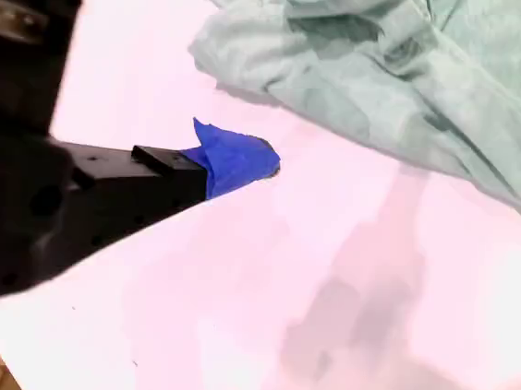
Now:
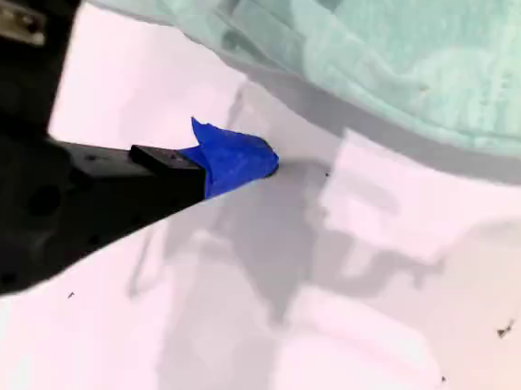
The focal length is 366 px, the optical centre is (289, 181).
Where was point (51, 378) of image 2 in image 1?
out of view
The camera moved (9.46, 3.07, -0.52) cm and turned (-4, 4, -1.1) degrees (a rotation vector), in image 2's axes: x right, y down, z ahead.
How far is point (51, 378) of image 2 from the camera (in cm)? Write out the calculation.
Match in image 1: out of view, so can't triangulate
Depth by eye ≈ 17.1 cm
